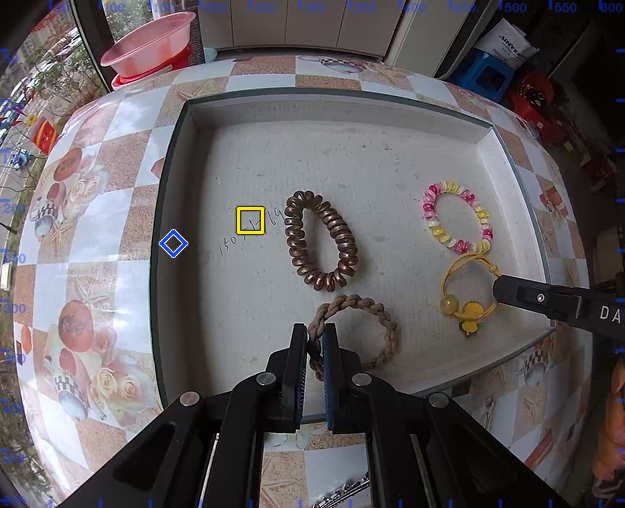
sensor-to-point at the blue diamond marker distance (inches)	5.3
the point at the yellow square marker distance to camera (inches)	6.1
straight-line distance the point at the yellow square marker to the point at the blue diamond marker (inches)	2.0
